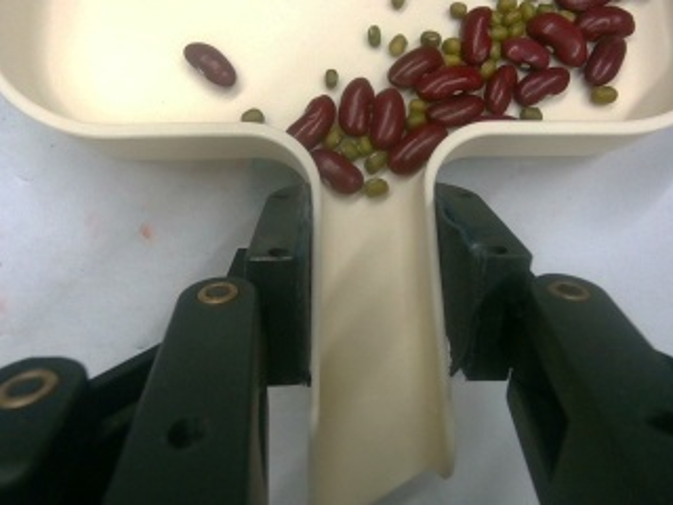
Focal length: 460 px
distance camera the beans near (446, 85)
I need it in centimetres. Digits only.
10.4

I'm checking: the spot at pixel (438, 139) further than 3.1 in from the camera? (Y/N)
Y

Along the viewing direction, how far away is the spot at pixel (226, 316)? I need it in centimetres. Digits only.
6.1

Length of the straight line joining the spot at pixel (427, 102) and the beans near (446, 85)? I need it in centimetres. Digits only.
0.6

